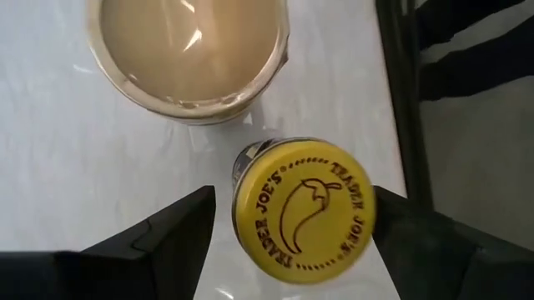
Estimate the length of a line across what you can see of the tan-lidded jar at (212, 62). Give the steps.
True size: about 5.6 cm
Opposite edges: (97, 62), (285, 62)
Size in pixels = 285 - 97 = 188 px
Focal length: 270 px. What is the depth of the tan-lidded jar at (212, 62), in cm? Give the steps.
Depth = focal length * true size / size in pixels = 270 * 5.6 / 188 = 8.0 cm
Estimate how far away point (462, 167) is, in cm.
105.6
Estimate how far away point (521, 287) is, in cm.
4.8
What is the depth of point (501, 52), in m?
0.643
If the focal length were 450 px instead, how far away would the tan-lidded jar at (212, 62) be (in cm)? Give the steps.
Depth = focal length * true size / size in pixels = 450 * 5.6 / 188 = 13.4 cm
